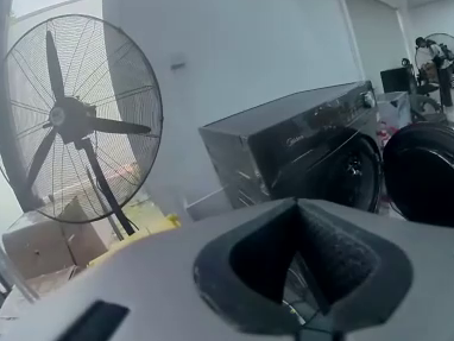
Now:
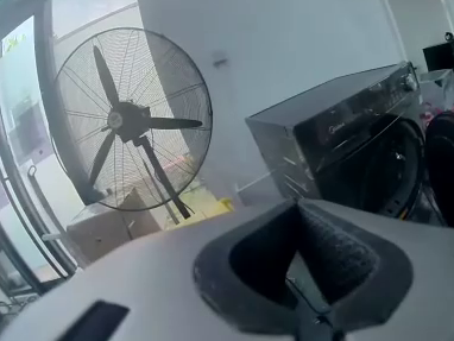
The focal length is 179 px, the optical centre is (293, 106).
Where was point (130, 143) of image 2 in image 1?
[71, 145]
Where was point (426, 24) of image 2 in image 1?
[384, 49]
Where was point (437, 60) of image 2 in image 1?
[393, 82]
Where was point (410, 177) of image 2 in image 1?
[367, 192]
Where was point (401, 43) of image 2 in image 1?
[360, 64]
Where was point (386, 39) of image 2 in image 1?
[347, 60]
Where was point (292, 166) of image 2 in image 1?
[247, 181]
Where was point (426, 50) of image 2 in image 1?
[383, 73]
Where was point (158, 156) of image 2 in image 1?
[101, 163]
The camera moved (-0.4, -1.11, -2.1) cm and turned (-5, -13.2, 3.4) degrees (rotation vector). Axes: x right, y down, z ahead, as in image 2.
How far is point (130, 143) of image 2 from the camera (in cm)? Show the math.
Match in image 1: (71, 145)
Lens distortion: too large to triangulate
Estimated depth ≈ 63.2 cm
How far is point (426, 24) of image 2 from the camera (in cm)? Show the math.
Match in image 1: (384, 49)
Lens distortion: too large to triangulate
Estimated depth ≈ 270.9 cm
